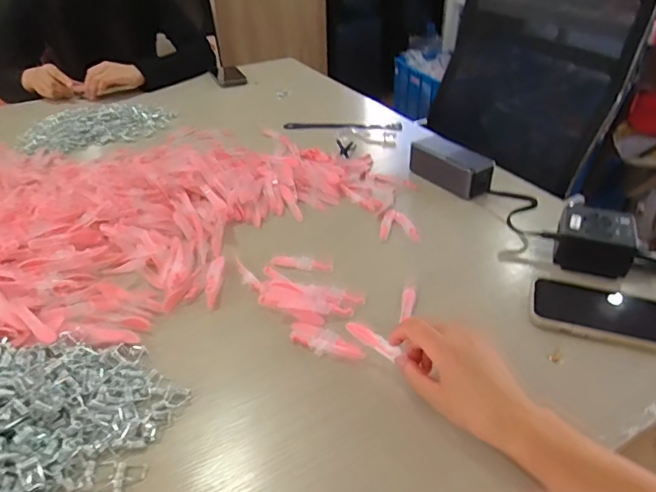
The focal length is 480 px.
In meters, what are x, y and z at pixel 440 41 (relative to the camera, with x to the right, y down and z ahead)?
(0.580, -1.053, 2.473)

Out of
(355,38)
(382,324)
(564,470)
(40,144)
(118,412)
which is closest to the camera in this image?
(564,470)

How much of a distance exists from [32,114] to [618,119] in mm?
1589

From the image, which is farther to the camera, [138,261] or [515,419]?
[138,261]

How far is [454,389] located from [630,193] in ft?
5.959

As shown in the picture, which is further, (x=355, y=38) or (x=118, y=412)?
(x=355, y=38)

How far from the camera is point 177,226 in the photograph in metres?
0.624

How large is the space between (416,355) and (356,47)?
2338mm

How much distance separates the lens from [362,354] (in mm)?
460

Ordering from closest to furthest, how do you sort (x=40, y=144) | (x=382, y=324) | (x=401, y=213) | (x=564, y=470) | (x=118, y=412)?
1. (x=564, y=470)
2. (x=118, y=412)
3. (x=382, y=324)
4. (x=401, y=213)
5. (x=40, y=144)

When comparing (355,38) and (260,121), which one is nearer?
(260,121)

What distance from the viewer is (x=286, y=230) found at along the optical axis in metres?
0.632

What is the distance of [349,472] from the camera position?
390mm

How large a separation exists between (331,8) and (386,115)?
69.95 inches

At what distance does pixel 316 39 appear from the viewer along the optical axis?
251.6 cm

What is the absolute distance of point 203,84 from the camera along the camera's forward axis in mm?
1117

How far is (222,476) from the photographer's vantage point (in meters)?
0.381

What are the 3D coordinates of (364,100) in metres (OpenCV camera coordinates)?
(0.074, -0.294, 0.974)

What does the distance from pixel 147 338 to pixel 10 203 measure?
0.304m

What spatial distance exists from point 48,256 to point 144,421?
0.270 meters

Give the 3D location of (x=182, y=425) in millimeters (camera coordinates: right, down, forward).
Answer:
(-126, 155, 414)

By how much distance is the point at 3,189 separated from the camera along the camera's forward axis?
26.80 inches

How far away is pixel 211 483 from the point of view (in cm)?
37.6
